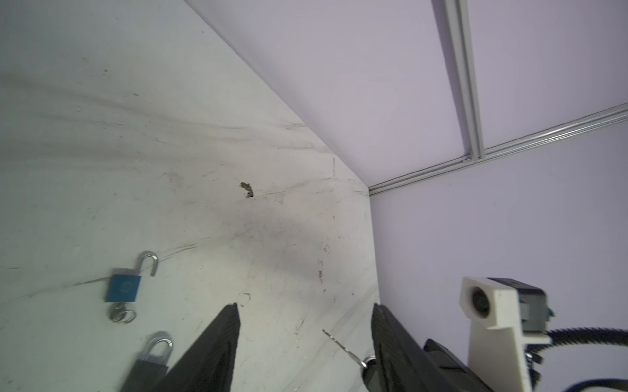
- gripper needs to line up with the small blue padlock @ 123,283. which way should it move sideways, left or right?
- left
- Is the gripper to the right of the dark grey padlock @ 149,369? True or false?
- true
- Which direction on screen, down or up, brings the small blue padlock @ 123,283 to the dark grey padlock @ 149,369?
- down
